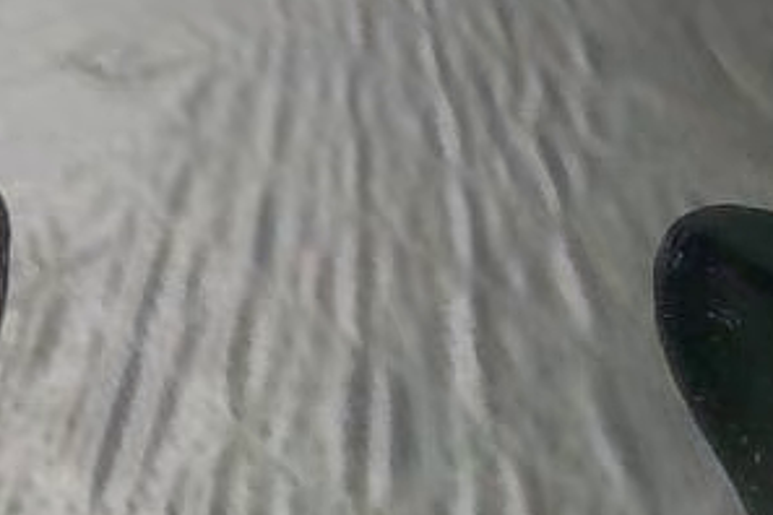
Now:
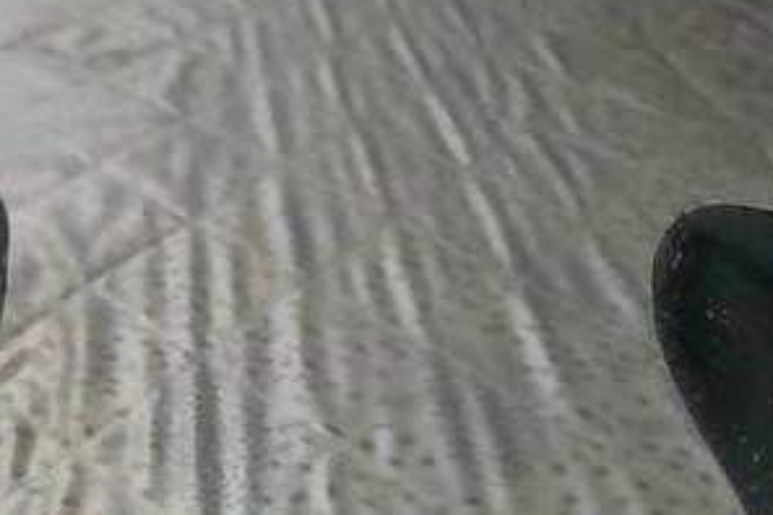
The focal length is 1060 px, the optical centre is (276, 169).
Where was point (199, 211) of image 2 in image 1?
[177, 213]
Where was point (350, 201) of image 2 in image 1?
[326, 202]
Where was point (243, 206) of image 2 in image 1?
[220, 207]
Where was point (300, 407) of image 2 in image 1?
[216, 392]
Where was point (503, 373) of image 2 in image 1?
[426, 367]
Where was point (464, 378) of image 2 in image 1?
[384, 371]
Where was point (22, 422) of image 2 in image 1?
out of view
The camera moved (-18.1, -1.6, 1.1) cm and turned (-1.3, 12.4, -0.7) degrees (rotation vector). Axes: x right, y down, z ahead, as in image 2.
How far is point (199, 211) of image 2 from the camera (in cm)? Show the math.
In image 1: (177, 213)
Lens distortion: small
Without the rotation = (177, 213) rotated by (1.3, -12.4, 0.7) degrees = (-63, 188)
Shift in x = -63 − 199 = -262 px
Pixels from centre = -63 − 276 = -339 px
Depth = (focal length × move right − pixels from centre × move ahead) / shift = (1060 × (-18.1) − (-339) × 1.1) / (-262) = (-19186 − (-372.9)) / (-262) = -18813.1 / (-262) = 71.8 cm
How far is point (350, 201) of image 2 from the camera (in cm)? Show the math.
In image 1: (326, 202)
Lens distortion: small
Without the rotation = (326, 202) rotated by (1.3, -12.4, 0.7) degrees = (95, 177)
Shift in x = 95 − 350 = -255 px
Pixels from centre = 95 − 276 = -181 px
Depth = (focal length × move right − pixels from centre × move ahead) / shift = (1060 × (-18.1) − (-181) × 1.1) / (-255) = (-19186 − (-199.1)) / (-255) = -18986.9 / (-255) = 74.5 cm
